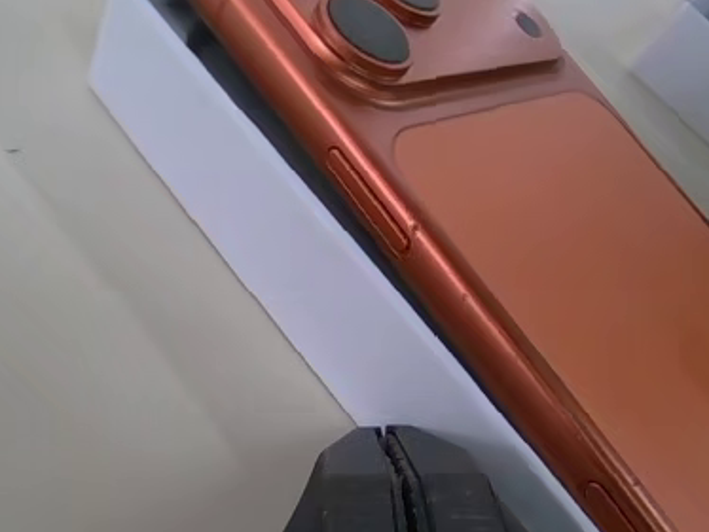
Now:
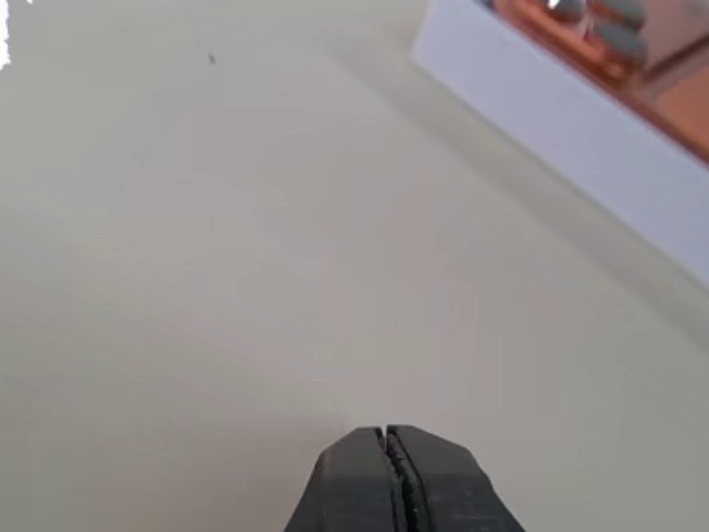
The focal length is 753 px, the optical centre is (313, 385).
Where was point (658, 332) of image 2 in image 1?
hidden
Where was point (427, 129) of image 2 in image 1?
hidden
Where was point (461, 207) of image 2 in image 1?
hidden
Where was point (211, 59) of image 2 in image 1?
hidden
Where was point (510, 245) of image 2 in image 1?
hidden
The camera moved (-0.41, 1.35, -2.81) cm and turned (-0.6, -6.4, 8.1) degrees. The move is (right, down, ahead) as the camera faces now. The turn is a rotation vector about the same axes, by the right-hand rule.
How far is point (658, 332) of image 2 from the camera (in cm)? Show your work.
In image 1: hidden, so can't triangulate
Estimated depth ~ 16.0 cm
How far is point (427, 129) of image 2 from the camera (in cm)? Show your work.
In image 1: hidden, so can't triangulate
Estimated depth ~ 18.2 cm
